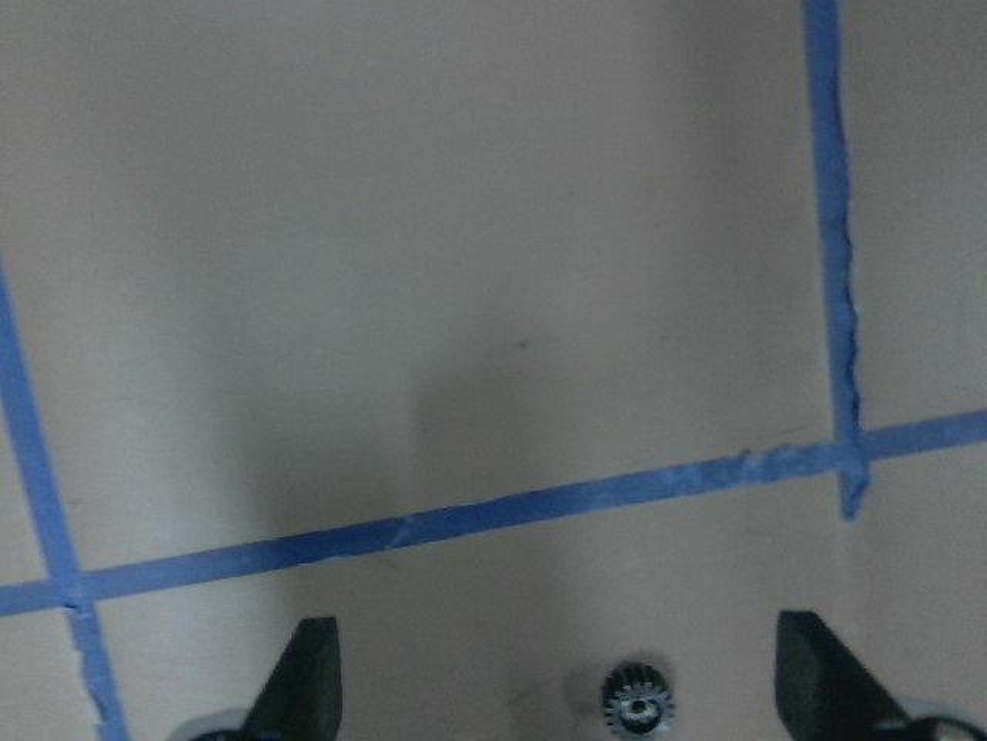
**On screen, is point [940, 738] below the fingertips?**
Yep.

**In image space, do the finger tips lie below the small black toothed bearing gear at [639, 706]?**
Nope.

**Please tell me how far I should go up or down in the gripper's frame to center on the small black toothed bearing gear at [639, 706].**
5.4 centimetres down.

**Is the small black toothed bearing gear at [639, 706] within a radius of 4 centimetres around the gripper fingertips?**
Nope.

